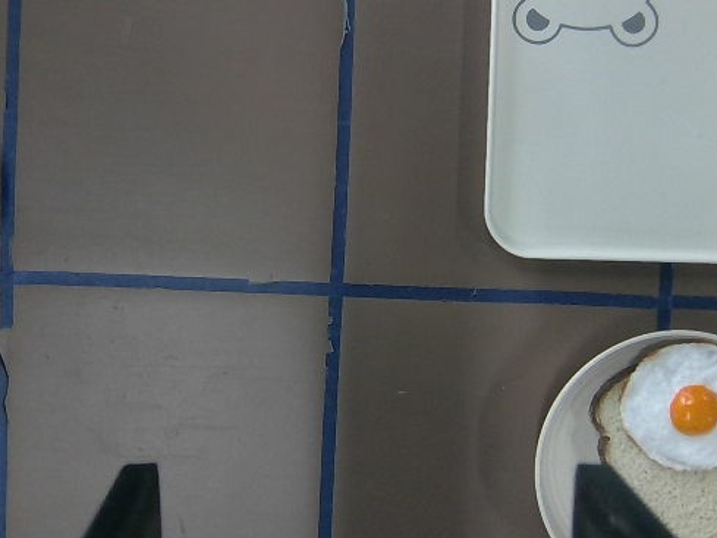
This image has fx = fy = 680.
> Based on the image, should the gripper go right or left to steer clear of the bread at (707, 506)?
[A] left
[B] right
[A] left
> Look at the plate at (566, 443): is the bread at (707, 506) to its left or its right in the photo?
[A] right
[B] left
[A] right
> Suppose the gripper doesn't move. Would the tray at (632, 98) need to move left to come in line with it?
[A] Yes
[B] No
[A] Yes
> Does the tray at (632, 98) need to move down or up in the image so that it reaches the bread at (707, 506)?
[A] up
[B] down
[B] down
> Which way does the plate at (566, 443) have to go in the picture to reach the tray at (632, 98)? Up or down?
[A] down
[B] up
[B] up
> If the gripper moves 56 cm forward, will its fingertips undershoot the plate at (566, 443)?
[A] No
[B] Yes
[A] No
